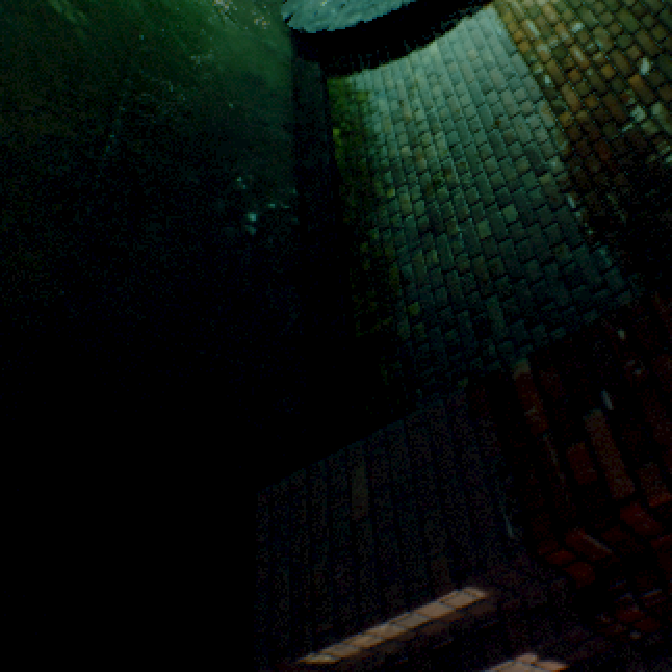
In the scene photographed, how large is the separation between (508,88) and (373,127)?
3.98 ft

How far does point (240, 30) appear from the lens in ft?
19.8

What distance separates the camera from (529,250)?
353 cm

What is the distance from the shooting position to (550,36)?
420cm

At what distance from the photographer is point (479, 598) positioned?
2353 millimetres

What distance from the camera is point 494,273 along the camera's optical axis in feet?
11.9

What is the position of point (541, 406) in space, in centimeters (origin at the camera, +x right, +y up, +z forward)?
(73, -23, 232)

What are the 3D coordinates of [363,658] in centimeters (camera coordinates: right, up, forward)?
(13, -111, 265)

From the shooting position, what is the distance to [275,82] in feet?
18.9

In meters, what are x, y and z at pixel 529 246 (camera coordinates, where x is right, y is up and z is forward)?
(1.08, 0.50, 3.54)

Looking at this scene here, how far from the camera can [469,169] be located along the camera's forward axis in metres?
4.15

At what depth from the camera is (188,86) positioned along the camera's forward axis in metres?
4.96

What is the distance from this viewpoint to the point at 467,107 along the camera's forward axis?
14.6 feet
